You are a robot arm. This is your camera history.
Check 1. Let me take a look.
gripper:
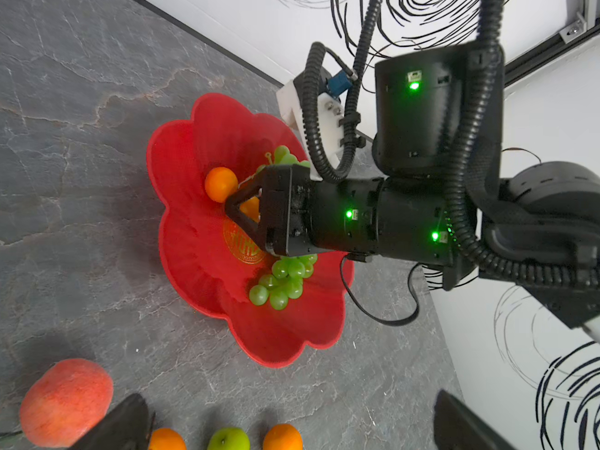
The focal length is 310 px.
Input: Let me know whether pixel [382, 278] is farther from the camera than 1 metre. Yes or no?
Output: no
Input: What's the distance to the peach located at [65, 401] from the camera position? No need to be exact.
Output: Roughly 0.15 metres.
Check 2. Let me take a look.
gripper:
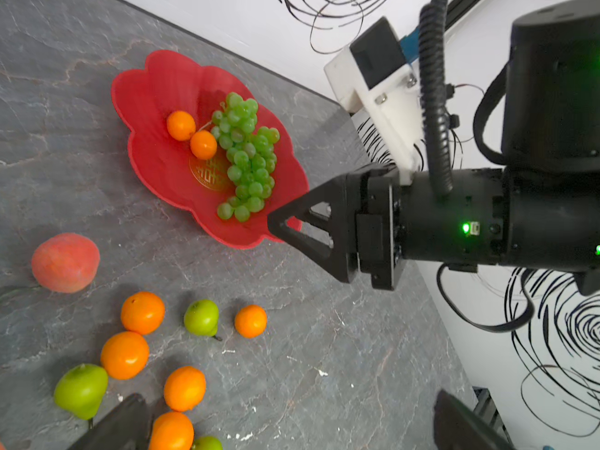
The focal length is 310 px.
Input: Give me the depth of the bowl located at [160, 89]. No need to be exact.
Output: It's about 0.36 metres away.
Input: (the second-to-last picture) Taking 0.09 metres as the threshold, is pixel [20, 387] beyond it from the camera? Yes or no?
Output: yes
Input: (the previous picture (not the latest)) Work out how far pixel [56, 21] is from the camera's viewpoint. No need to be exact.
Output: Depth: 0.26 metres.
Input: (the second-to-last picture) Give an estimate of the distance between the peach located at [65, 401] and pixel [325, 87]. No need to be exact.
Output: Roughly 0.26 metres.
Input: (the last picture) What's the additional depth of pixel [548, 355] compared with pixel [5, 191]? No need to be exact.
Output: Something like 0.37 metres.
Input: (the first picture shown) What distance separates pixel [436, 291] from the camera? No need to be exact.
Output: Around 0.73 metres.
